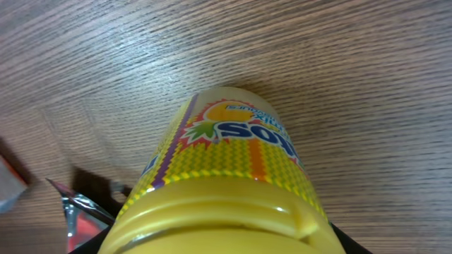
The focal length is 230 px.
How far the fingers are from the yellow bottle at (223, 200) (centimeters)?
Around 5.0 centimeters, I'd say.
